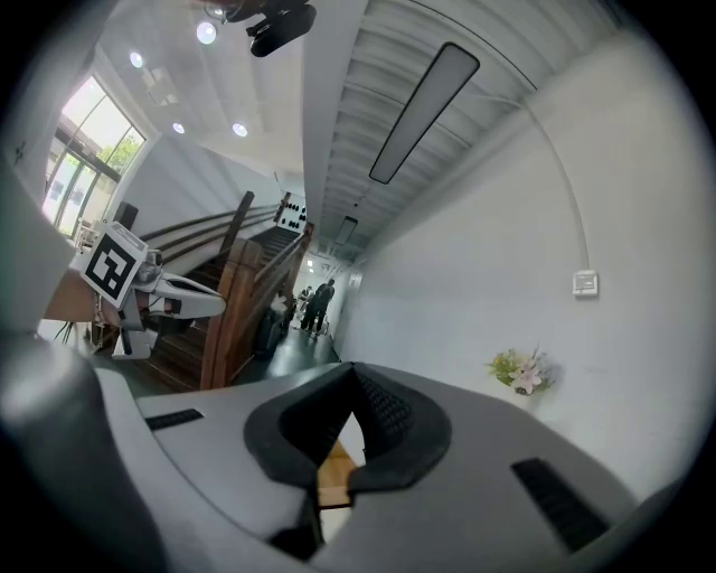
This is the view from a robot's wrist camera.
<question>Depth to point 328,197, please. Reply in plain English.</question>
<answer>The estimated depth of point 328,197 from the camera is 2.57 m.</answer>
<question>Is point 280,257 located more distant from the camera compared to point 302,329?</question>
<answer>no</answer>
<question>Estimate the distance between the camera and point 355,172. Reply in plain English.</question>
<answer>Looking through the camera, point 355,172 is about 1.90 m away.</answer>
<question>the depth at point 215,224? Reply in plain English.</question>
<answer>Seen from the camera, point 215,224 lies at a depth of 2.32 m.</answer>
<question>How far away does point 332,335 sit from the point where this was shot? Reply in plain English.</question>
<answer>In this image, the depth of point 332,335 is roughly 4.42 m.</answer>
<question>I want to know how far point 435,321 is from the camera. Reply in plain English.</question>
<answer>The picture puts point 435,321 at a depth of 1.07 m.</answer>
